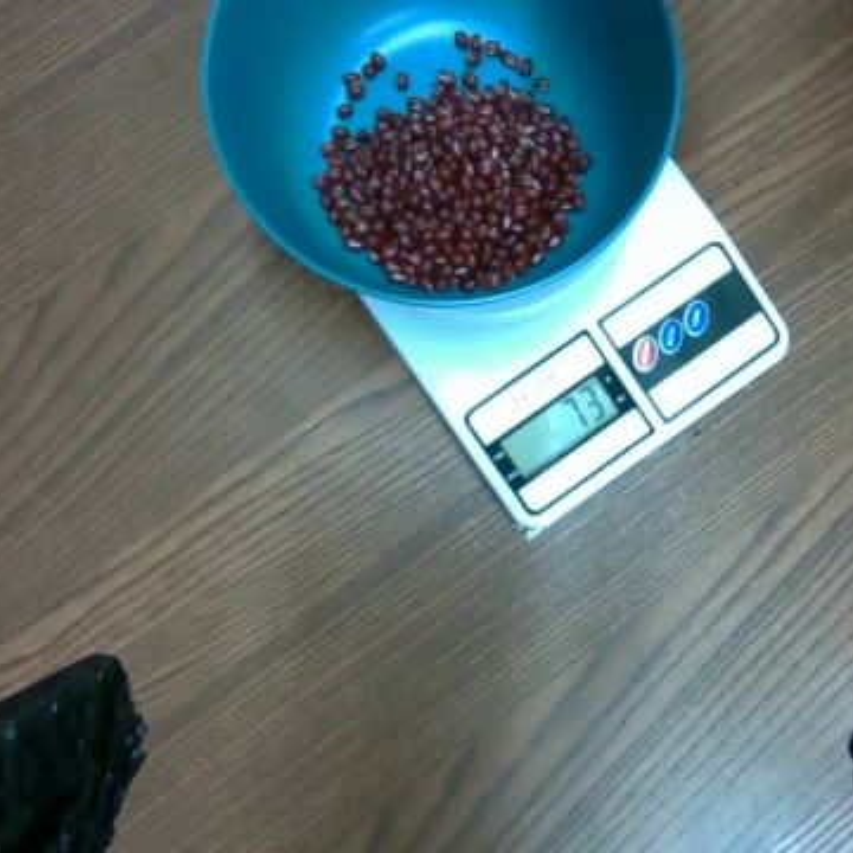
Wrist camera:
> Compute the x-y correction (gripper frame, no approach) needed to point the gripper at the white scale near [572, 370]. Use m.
Right 0.025 meters and down 0.057 meters
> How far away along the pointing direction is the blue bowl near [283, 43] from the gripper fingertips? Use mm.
Around 267 millimeters
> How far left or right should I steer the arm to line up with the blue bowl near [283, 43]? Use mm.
Left 92 millimeters
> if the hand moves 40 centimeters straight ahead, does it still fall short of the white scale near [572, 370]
No
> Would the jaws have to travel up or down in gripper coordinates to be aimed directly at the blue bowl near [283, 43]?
Up
